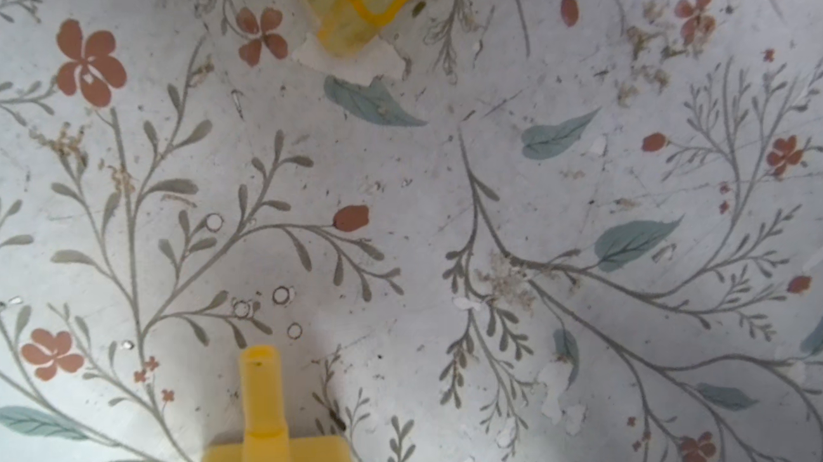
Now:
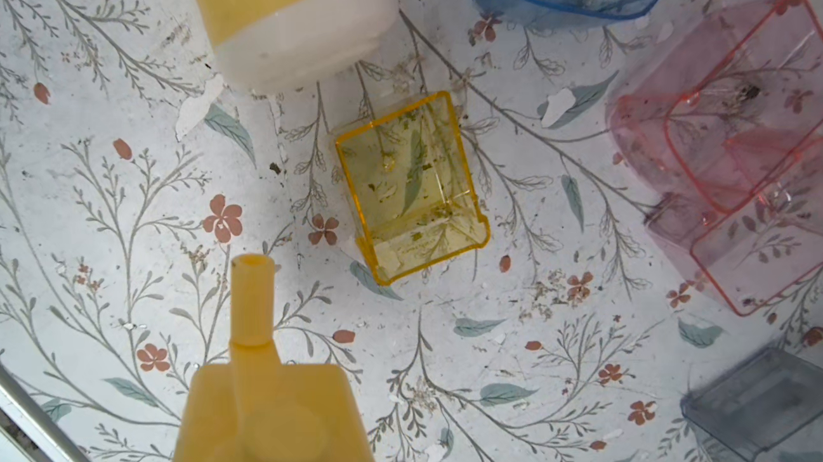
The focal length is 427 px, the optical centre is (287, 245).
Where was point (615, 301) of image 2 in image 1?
[758, 25]
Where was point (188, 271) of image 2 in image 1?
[59, 177]
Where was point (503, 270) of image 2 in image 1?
[570, 23]
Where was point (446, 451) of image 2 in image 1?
[571, 369]
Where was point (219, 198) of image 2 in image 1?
[70, 27]
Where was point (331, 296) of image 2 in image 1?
[309, 152]
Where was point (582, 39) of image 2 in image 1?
out of view
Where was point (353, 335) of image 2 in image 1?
[365, 212]
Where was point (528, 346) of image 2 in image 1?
[646, 147]
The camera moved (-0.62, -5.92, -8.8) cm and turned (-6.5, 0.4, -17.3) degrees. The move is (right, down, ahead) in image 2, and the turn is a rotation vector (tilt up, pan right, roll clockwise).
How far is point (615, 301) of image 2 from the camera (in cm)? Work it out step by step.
Same point in image 1: (758, 25)
Lens distortion: small, but non-square pixels can throw off triangulation
Depth ≈ 21.7 cm
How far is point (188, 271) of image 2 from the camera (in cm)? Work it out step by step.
Same point in image 1: (59, 177)
Lens distortion: small
With the camera's turn undone = (59, 177) rotated by (6.5, -0.4, 17.3) degrees = (86, 58)
Disparity in y = 58 - 271 = -213 px
Pixels from centre = 58 - 245 = -187 px
Depth = (focal length × move down - pixels from centre × move ahead) / disparity = (427 × (-5.92) - (-187) × (-8.8)) / (-213) = (-2527.84 - 1645.6) / (-213) = -4173.44 / (-213) = 19.6 cm
